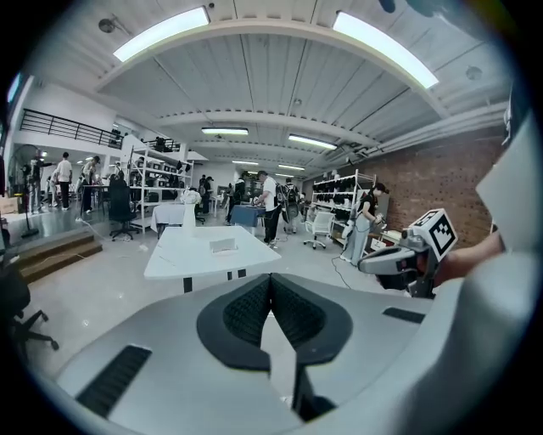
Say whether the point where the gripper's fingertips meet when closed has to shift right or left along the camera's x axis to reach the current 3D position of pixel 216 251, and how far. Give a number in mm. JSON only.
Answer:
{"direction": "left", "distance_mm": 304}

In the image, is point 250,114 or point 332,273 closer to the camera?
point 332,273

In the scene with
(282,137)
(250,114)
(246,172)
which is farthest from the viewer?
(246,172)

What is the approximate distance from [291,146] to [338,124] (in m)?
2.076

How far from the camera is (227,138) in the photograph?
402.9 centimetres

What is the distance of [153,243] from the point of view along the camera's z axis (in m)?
1.909

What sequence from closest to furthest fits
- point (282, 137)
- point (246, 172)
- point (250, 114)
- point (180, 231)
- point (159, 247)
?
point (159, 247) → point (180, 231) → point (250, 114) → point (282, 137) → point (246, 172)

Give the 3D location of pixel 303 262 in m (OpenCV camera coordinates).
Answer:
(0.631, 0.883, 2.181)

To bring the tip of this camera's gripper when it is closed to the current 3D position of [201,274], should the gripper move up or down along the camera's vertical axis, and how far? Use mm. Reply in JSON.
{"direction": "down", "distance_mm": 212}

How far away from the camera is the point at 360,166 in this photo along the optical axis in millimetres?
3298

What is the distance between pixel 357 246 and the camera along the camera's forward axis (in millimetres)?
1992

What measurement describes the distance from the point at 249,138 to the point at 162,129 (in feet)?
8.981

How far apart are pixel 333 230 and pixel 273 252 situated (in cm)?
326.8

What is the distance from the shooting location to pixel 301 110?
2.164 m

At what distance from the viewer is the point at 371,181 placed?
2776 mm

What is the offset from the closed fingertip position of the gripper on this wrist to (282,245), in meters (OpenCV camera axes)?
(0.325, 0.695, 2.751)

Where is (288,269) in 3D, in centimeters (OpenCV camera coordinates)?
(30.8, 88.8, 189.6)

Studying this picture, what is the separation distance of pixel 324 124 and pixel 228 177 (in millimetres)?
4137

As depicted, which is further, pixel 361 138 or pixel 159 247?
pixel 361 138

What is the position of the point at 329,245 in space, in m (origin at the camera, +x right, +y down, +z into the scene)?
(1.627, 0.845, 3.149)

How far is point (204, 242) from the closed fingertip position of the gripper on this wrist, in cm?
82.3

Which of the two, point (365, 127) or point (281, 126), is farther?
point (281, 126)

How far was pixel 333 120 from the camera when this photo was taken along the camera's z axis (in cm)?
222.9

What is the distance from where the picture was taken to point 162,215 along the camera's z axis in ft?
6.818

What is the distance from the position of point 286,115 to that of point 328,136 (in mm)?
1356

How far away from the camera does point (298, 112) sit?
2.240 meters

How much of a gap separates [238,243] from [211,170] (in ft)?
17.398
